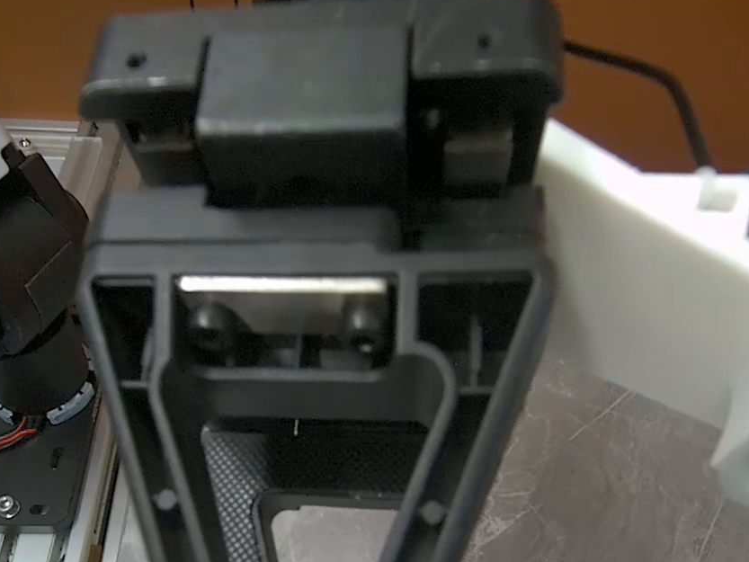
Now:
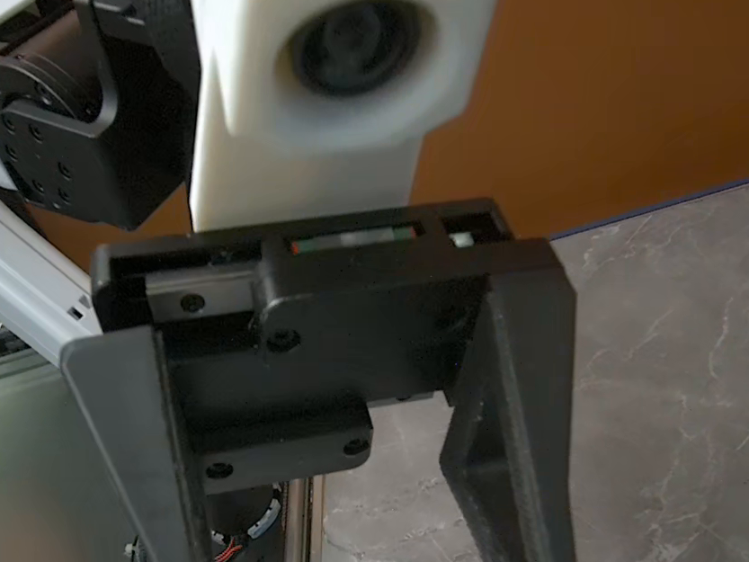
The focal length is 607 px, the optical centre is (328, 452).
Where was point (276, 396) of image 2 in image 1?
moved
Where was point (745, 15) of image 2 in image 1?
[665, 19]
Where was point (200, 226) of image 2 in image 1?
moved
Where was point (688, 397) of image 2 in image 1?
[538, 379]
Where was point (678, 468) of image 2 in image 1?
[518, 446]
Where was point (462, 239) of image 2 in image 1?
moved
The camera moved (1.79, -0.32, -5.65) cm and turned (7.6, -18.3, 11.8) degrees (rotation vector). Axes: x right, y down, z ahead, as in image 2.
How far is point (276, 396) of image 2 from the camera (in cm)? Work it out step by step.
In image 1: it moved, so can't triangulate
Depth ≈ 16.0 cm
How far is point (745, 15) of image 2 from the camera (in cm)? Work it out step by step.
In image 1: (665, 19)
Lens distortion: small, but non-square pixels can throw off triangulation
Depth ≈ 51.5 cm
